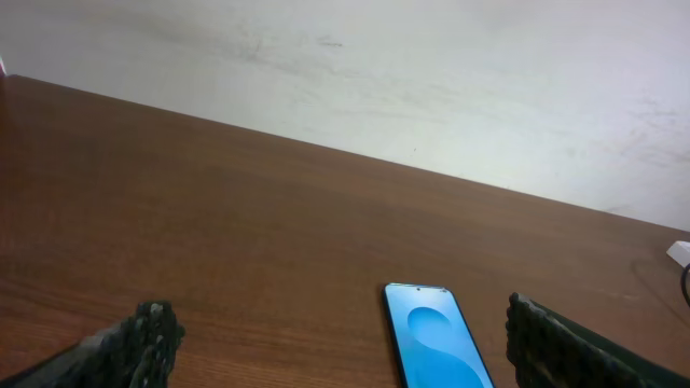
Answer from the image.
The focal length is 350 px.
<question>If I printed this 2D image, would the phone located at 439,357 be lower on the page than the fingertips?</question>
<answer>yes</answer>
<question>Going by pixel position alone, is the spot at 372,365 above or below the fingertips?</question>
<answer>below</answer>
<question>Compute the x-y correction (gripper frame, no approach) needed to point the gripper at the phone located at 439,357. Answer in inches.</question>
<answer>right by 3.1 inches and down by 7.1 inches</answer>
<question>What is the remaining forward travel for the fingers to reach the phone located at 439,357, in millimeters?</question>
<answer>approx. 133 millimeters</answer>
